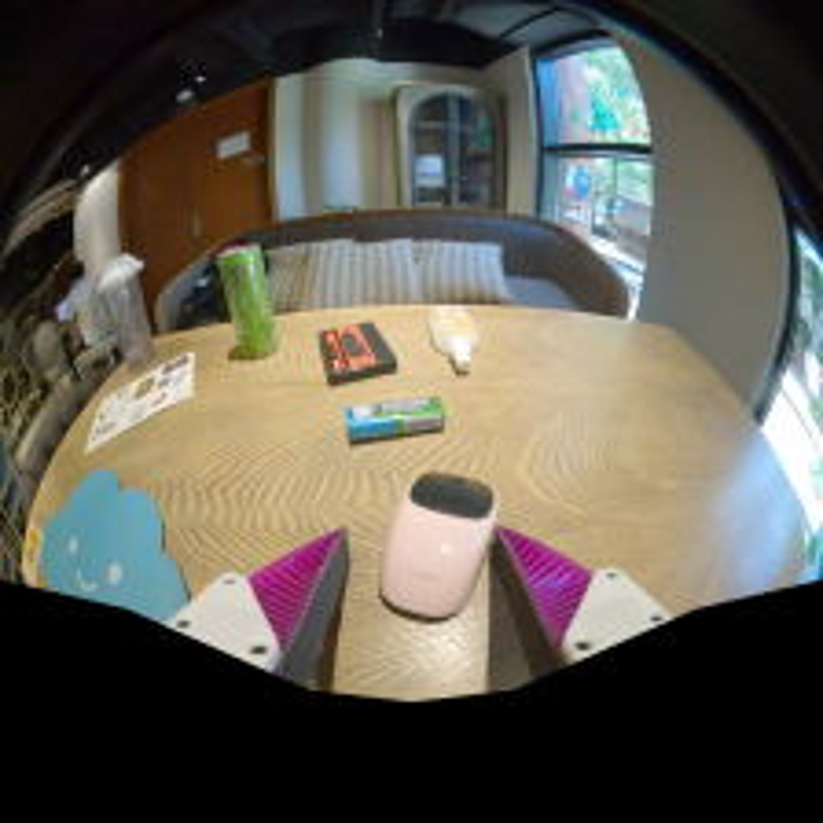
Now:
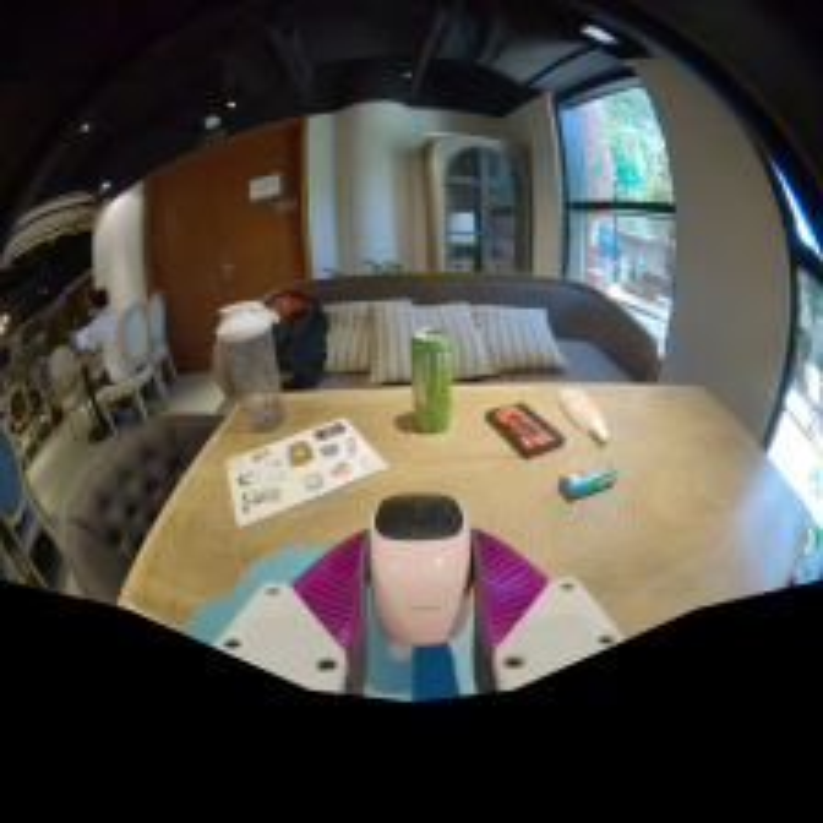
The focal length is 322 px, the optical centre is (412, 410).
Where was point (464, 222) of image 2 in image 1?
[432, 165]
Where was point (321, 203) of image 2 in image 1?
[287, 155]
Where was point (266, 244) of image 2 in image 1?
[234, 199]
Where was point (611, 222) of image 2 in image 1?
[588, 164]
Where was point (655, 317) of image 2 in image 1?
[635, 261]
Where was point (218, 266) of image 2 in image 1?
[188, 224]
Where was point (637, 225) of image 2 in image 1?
[615, 167]
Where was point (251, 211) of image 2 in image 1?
[220, 169]
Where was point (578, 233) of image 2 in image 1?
[553, 176]
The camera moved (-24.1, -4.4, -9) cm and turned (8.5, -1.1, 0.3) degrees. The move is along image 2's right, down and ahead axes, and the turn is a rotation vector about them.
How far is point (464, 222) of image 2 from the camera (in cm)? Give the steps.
Same point in image 1: (432, 165)
Lens distortion: too large to triangulate
Estimated depth ≈ 226.0 cm
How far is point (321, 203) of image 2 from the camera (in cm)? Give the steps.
Same point in image 1: (287, 155)
Lens distortion: too large to triangulate
Estimated depth ≈ 239.4 cm
